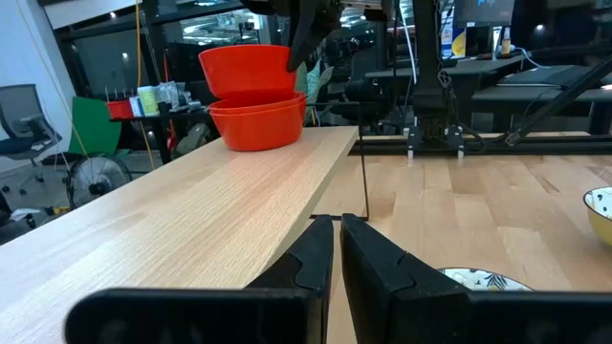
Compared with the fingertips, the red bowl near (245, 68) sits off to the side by 8.3 centimeters to the left.
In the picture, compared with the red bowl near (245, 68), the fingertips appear lower.
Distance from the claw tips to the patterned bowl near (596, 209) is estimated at 43.0 centimeters.
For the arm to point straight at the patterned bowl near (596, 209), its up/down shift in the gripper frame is 11.1 centimeters down.
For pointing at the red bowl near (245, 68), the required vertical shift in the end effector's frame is up.
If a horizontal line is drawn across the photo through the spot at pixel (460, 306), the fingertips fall above it.
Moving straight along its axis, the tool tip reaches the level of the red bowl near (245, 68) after 27.1 centimeters.
